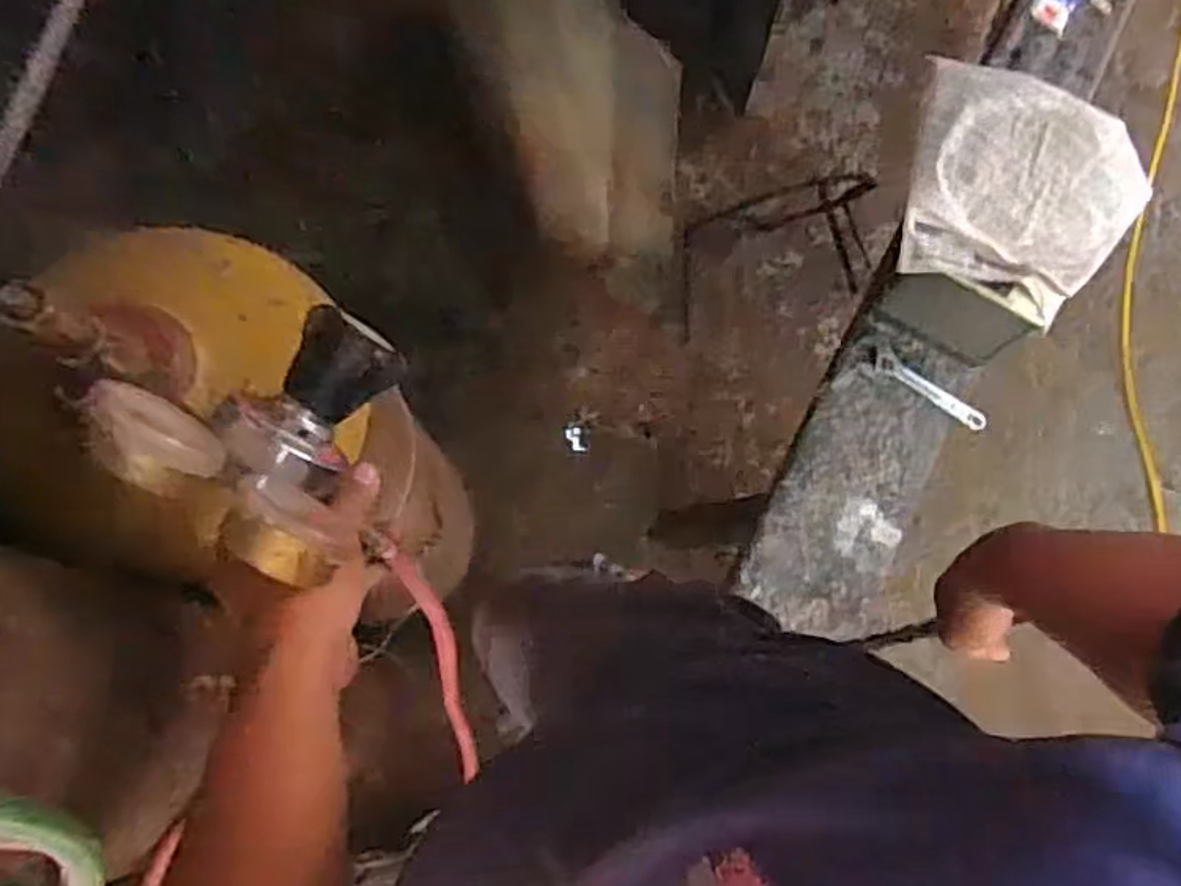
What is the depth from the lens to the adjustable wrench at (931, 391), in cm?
120.8
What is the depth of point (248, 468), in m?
0.440
